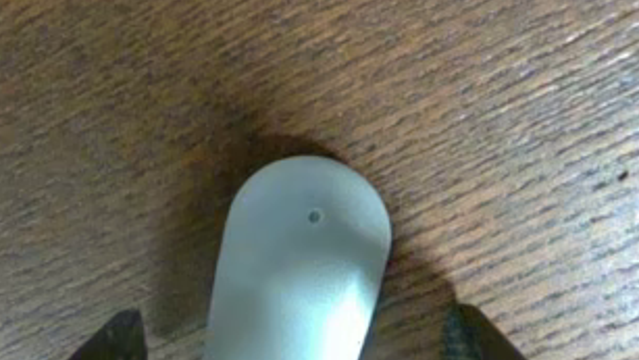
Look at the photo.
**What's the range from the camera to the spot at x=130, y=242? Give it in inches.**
About 3.9 inches from the camera.

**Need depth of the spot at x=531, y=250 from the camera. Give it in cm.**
Around 9.8 centimetres.

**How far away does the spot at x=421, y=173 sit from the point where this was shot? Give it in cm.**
I'd say 9.5 centimetres.

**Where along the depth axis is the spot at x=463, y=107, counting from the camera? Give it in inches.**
3.6 inches.

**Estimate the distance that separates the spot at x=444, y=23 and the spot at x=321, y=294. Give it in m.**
Just about 0.039 metres.

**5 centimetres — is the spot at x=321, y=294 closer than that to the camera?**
No.

